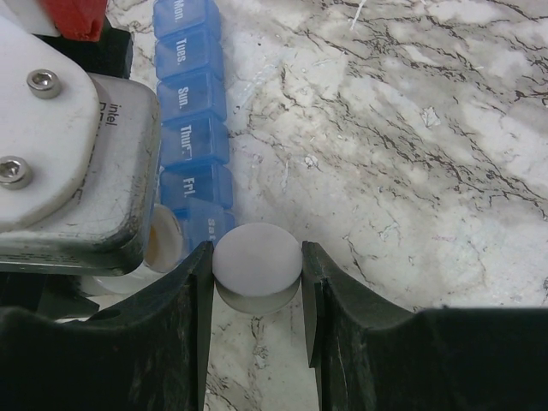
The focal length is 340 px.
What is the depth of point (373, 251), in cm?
18.2
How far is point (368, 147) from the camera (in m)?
0.189
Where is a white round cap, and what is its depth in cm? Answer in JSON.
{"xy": [258, 259], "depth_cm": 14.0}
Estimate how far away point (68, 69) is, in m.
0.068
